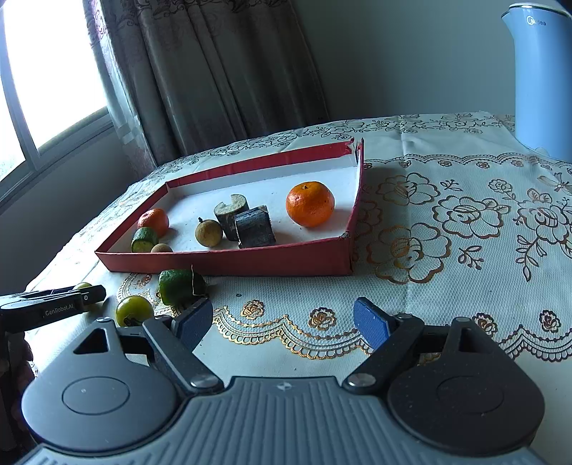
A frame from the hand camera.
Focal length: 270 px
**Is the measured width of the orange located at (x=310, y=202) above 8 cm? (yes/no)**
No.

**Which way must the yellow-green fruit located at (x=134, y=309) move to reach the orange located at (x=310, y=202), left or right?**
Right.

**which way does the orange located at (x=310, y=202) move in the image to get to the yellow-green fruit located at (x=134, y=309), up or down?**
Down.

